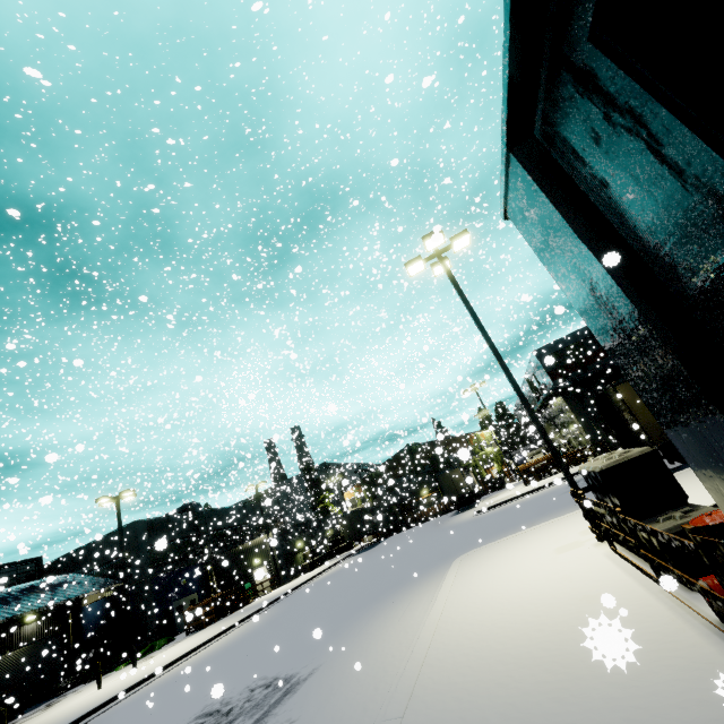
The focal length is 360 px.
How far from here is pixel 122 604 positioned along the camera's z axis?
30.3 metres

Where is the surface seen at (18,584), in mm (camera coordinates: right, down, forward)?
(-30202, 19554, 31844)

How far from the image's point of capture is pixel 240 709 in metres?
8.60

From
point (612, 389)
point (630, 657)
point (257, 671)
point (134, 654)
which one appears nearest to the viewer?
point (630, 657)

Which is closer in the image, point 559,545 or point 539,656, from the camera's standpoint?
point 539,656

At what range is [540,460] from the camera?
32.2m

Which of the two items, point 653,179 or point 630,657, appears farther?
point 653,179

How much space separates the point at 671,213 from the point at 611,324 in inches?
42.0

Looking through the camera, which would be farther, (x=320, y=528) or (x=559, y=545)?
(x=320, y=528)

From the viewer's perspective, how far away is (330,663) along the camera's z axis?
9.16m

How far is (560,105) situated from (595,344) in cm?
3785

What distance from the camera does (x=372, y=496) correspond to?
54656 millimetres

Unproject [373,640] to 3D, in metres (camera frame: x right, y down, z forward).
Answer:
(0.31, 7.32, 9.51)

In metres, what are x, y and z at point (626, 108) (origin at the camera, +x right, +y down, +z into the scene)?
(1.52, -1.47, 2.09)

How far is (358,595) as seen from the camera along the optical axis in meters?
16.4

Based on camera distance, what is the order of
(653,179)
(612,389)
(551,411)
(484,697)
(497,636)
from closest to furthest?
(653,179), (484,697), (497,636), (612,389), (551,411)

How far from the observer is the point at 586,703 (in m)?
3.83

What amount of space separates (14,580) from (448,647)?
1701 inches

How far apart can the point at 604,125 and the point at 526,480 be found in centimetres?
3483

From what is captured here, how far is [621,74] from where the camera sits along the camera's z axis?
2008 millimetres

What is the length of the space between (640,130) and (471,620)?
846 cm

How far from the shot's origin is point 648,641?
14.5ft

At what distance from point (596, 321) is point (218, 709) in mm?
12397
